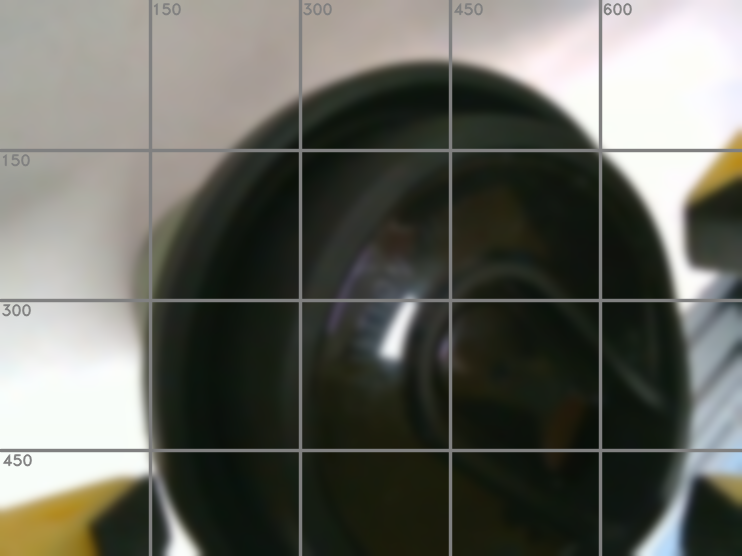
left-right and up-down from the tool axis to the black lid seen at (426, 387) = 0.1 cm to the right, 2.1 cm up
